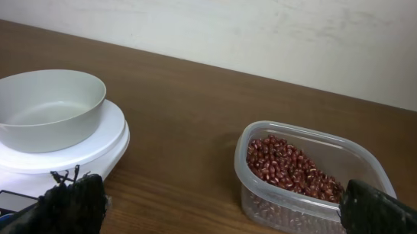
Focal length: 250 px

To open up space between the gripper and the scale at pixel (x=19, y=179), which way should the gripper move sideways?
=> right
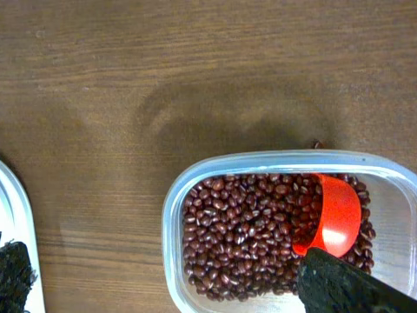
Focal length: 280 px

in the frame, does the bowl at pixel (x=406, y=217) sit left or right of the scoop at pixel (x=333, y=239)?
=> right
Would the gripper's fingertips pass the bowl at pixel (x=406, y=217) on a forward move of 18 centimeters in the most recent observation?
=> Yep.
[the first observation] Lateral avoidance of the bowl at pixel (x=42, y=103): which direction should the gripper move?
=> right
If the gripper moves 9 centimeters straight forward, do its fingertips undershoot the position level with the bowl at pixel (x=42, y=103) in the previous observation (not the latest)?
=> Yep.
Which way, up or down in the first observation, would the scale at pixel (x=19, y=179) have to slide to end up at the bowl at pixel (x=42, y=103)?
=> up
